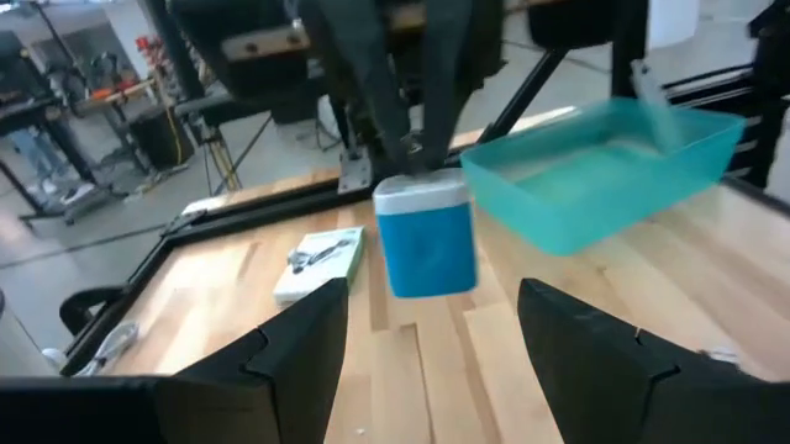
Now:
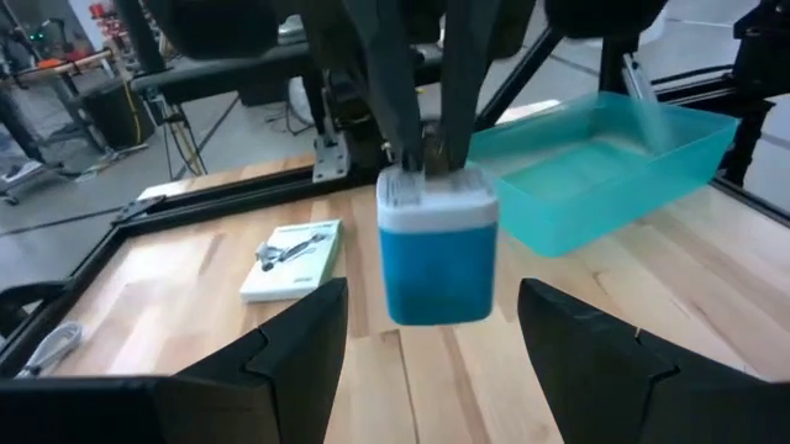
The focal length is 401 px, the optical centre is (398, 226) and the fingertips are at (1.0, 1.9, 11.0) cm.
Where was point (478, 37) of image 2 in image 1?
[445, 64]
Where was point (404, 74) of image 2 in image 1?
[394, 99]
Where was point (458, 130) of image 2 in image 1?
[435, 136]
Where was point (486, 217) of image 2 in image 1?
[457, 198]
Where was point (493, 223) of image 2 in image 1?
[464, 204]
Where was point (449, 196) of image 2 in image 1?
[426, 190]
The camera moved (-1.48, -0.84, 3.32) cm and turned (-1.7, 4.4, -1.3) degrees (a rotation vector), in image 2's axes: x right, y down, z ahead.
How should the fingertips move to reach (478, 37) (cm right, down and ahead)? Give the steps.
Match in image 1: (445, 64)
Lens distortion: small
Without the rotation = (445, 64) rotated by (1.7, -4.4, 1.3) degrees = (418, 52)
Shift in x = 418 - 478 = -60 px
Pixels from centre = 418 - 398 = 20 px
Depth = (focal length * move right - pixels from centre * move ahead) / shift = (401 * (-1.48) - 20 * 3.32) / (-60) = (-593.48 - 66.4) / (-60) = -659.88 / (-60) = 11.0 cm
Right of the camera = (x - centre x) * depth / focal length = (478 - 398) * 11.0 / 401 = 2.2 cm
Down from the camera = (y - centre y) * depth / focal length = (37 - 226) * 11.0 / 401 = -5.2 cm
From the fingertips = (right, down, depth) - fingertips = (2.2, -5.2, 11.0) - (1.0, 1.9, 11.0) = (1.2, -7.1, 0.0) cm
If I closed now, would that point be between the fingertips? no
